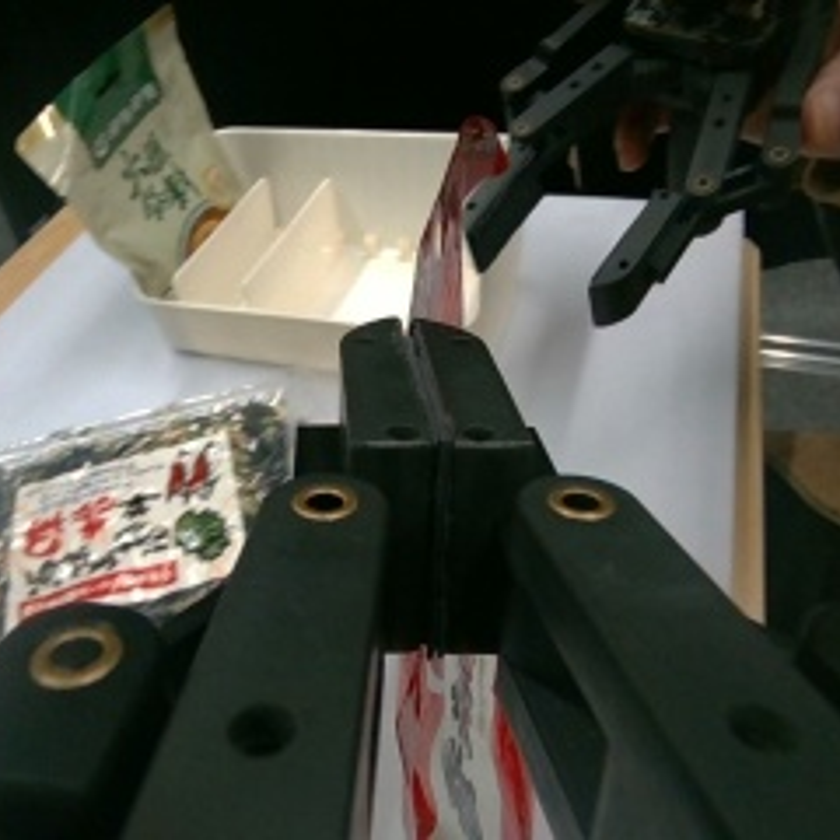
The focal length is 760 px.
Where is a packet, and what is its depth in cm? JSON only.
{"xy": [117, 145], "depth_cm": 44.0}
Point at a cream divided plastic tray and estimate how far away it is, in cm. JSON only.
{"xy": [299, 271], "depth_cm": 49.0}
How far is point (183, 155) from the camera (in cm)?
49.0
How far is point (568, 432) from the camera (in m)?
0.412
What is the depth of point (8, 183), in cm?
152.9
